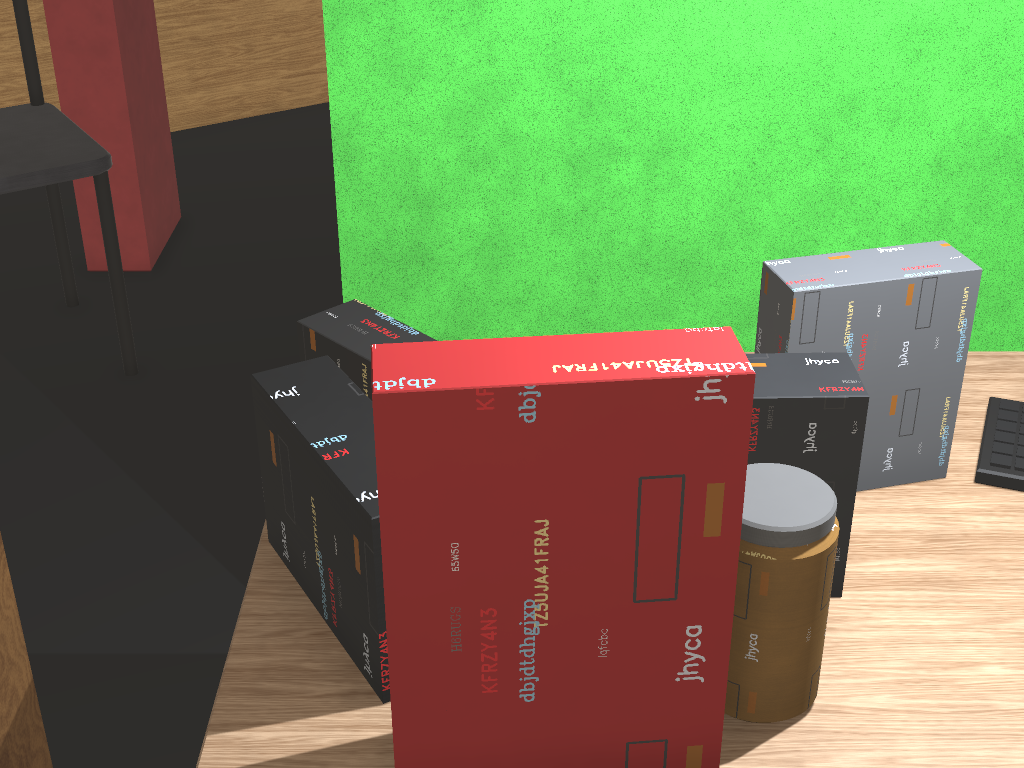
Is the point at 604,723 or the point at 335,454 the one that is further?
the point at 335,454

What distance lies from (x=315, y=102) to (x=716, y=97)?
299.0 cm

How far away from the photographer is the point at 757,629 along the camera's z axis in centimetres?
85.1

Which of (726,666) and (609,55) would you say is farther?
(609,55)

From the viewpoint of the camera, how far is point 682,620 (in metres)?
0.798

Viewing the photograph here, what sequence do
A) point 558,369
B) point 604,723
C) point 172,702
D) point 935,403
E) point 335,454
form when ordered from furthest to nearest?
point 172,702 → point 935,403 → point 335,454 → point 604,723 → point 558,369

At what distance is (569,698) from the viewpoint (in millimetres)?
818

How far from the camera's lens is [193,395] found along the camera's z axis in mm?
2744

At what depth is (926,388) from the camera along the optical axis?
109.3 centimetres

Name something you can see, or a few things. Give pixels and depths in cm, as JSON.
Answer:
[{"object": "jar", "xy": [781, 593], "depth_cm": 83.6}]

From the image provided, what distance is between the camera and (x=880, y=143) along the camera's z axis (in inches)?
61.22

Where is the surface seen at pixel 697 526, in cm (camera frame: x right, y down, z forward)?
(10.2, 7.8, 76.6)

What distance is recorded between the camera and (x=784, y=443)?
3.088ft

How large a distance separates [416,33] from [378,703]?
82.9 cm

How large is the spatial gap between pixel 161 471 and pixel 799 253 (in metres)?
1.342

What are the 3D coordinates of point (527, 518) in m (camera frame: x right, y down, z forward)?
(0.008, 0.073, 0.752)

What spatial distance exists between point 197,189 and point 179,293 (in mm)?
651

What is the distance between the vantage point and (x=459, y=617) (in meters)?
0.780
